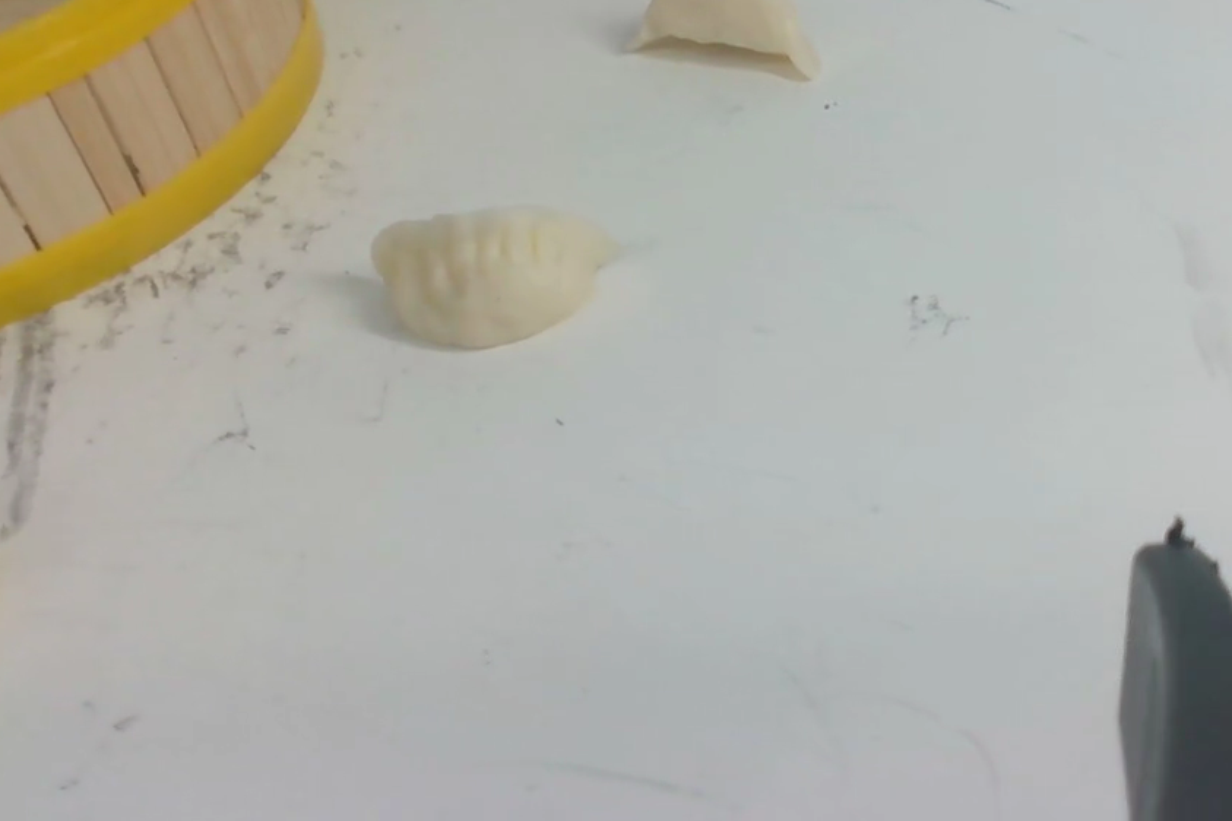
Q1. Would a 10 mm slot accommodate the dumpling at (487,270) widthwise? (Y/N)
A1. N.

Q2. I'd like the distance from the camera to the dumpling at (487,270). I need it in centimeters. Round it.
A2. 31 cm.

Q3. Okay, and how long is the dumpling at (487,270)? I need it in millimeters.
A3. 52 mm.

